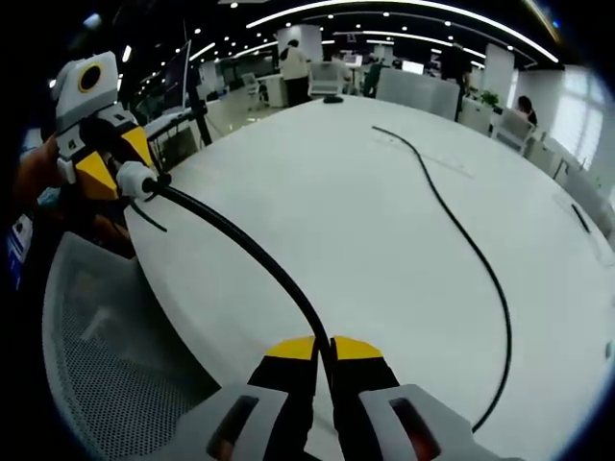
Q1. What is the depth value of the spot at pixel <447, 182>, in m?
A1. 0.350 meters.

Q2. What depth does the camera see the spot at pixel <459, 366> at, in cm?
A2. Depth: 14.5 centimeters.

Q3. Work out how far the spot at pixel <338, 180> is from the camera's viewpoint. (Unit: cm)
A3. 36.0 centimeters from the camera.

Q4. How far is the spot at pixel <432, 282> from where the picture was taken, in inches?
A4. About 8.5 inches.

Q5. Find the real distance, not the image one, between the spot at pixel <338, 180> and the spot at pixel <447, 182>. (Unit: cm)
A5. I get 23.3 centimeters.

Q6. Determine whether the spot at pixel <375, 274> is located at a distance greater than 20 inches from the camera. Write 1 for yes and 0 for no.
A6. 0

